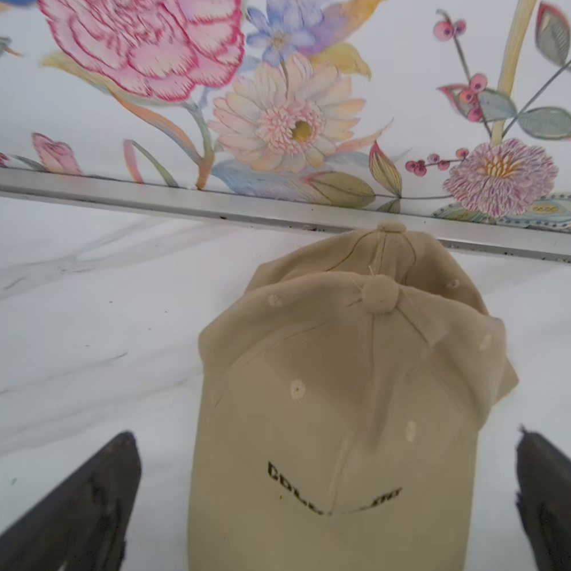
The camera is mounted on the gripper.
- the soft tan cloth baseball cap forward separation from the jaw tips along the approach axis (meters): 0.082
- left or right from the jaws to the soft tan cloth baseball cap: right
